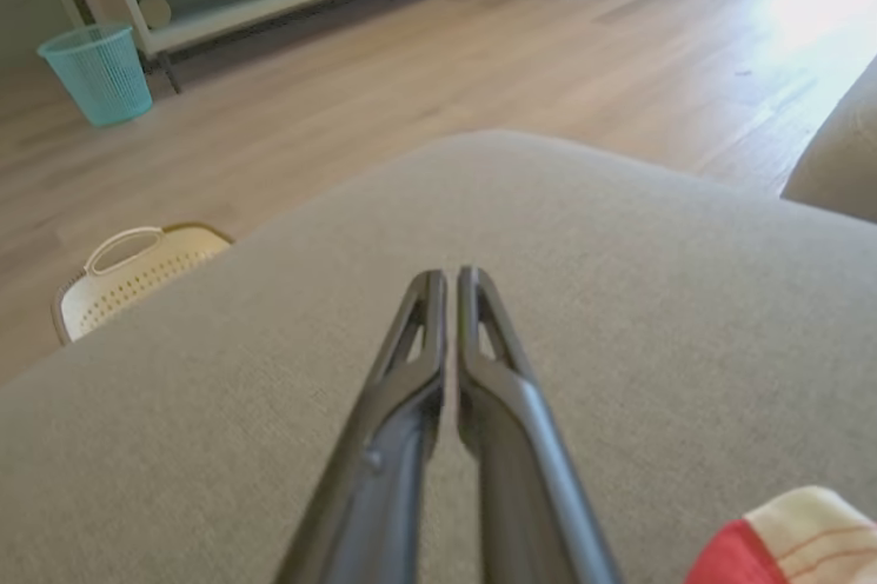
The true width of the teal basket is 0.22 m.
